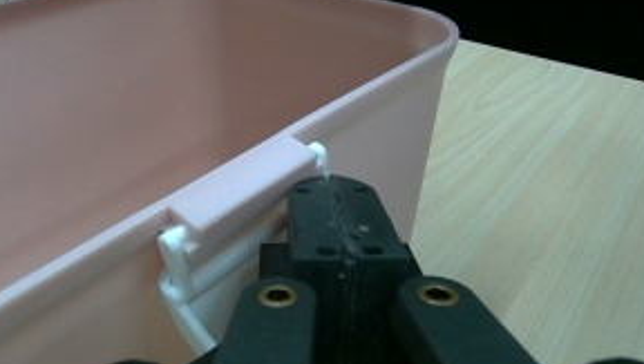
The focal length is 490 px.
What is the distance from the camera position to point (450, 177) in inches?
12.36

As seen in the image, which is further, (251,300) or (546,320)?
(546,320)

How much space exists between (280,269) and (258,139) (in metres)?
0.196

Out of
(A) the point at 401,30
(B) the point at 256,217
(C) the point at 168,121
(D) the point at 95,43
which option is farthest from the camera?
(C) the point at 168,121

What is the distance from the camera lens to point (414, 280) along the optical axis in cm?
7.5

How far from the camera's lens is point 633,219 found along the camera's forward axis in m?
0.286

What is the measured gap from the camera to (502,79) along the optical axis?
0.429 metres

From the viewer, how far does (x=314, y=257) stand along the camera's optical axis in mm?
74

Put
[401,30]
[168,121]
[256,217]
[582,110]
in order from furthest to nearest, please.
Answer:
[582,110] > [168,121] > [401,30] > [256,217]

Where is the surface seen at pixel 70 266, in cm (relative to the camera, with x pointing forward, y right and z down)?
(7.6, -4.1, 1.4)

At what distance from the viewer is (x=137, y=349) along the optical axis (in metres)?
0.086

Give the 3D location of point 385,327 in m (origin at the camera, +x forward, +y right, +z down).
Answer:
(0.078, 0.010, 0.023)

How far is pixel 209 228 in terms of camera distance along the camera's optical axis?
8.8 centimetres

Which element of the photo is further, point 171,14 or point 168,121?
point 168,121

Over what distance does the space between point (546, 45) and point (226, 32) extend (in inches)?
33.41

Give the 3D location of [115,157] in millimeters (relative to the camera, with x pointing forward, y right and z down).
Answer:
(251, -110, -13)

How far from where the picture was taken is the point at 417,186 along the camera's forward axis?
0.188m

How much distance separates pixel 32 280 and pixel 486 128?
0.338 metres

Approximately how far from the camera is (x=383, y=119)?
128 millimetres

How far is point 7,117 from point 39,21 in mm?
43

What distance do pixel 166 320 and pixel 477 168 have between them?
0.272 meters

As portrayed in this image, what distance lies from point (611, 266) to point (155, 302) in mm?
247

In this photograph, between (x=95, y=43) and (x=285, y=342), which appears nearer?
(x=285, y=342)
